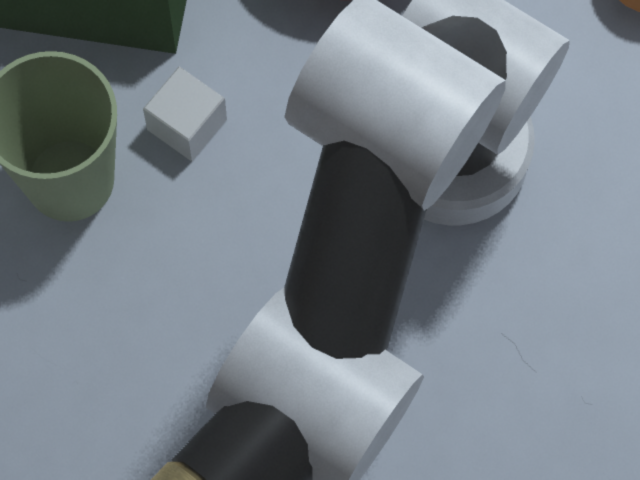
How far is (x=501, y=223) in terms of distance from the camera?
1.076 metres

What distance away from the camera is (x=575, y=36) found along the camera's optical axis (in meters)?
1.117

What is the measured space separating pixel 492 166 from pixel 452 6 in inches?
5.77

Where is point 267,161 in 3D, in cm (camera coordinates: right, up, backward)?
(-3.2, 4.8, -108.7)

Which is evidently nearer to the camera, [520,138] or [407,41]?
[407,41]

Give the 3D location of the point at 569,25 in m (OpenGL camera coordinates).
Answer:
(0.156, 0.135, -1.119)

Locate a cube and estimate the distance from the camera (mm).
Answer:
(185, 113), 1058 mm

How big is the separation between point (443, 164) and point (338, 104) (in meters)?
0.055

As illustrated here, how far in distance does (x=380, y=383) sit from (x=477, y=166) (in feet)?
0.833

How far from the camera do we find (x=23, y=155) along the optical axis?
106.0cm

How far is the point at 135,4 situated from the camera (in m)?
1.051

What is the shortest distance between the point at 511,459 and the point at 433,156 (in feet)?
0.948

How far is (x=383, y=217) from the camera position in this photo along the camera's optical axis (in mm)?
816

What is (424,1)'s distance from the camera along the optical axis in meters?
0.931

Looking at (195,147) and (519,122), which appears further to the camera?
(195,147)

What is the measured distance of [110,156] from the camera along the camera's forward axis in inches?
39.68

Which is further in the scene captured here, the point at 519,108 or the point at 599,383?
the point at 599,383

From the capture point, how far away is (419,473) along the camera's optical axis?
102.5 centimetres
